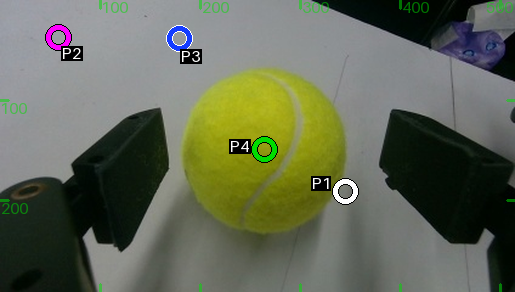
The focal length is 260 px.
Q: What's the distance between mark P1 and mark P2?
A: 20.0 cm
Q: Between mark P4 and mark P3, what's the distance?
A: 14.5 cm
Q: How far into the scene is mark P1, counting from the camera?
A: 15.1 cm
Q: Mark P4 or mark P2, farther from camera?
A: Mark P2
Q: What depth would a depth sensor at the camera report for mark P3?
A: 18.8 cm
